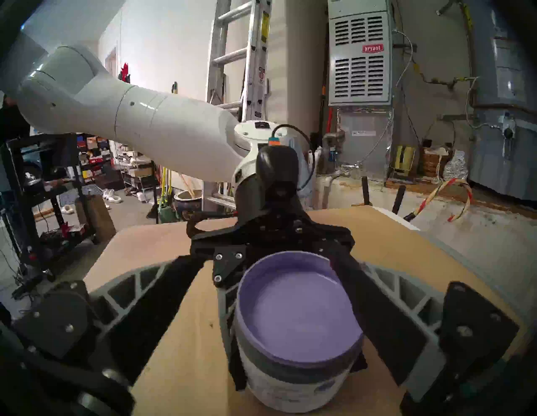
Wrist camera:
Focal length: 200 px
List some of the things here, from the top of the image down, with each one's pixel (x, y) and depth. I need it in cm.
- aluminum ladder: [251, 103], 110.9 cm
- brown cardboard box: [138, 172], 262.4 cm
- striped rope: [463, 183], 83.4 cm
- brown cardboard box: [101, 221], 170.5 cm

